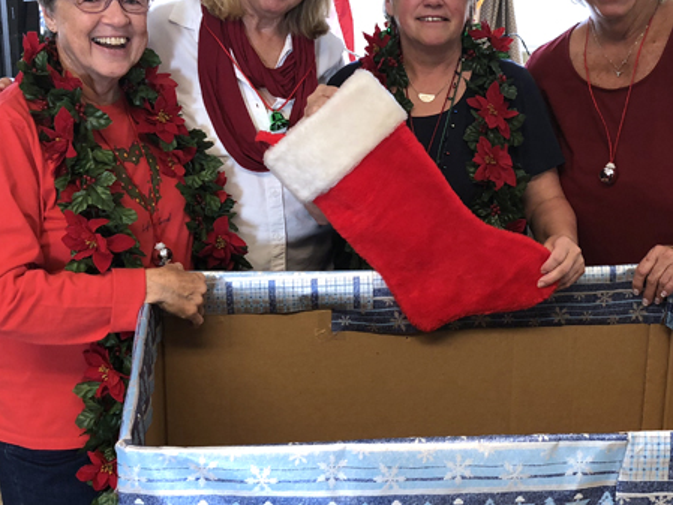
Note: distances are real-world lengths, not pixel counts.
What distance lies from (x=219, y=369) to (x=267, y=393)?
0.07 m

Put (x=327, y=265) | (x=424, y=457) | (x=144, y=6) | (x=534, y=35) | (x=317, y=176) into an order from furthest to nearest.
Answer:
(x=534, y=35)
(x=327, y=265)
(x=144, y=6)
(x=317, y=176)
(x=424, y=457)

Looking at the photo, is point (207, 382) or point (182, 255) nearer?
point (207, 382)

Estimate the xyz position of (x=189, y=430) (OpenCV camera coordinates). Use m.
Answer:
(-0.18, 0.23, 1.13)

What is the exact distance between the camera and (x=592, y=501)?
737mm

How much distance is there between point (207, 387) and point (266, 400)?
0.08m

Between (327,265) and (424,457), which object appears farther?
(327,265)

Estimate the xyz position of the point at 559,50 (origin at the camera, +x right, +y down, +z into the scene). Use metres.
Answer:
(0.44, -0.40, 1.64)

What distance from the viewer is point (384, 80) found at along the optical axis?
1556 mm

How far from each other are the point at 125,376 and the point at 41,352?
0.43ft

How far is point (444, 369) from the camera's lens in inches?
45.1

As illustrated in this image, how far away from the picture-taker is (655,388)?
45.0 inches

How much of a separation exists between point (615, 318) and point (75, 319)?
705mm

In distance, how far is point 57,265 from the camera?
123cm

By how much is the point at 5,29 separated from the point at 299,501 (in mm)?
4503

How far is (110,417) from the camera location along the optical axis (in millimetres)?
1254

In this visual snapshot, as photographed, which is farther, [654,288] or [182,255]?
[182,255]

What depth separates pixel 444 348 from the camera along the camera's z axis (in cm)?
114

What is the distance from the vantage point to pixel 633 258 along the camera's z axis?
4.97 ft

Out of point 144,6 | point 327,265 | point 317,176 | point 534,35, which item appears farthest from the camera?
point 534,35

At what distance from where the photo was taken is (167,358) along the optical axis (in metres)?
1.10

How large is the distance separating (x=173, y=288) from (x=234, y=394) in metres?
0.18

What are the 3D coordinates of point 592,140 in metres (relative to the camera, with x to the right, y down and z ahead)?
(0.47, -0.21, 1.53)
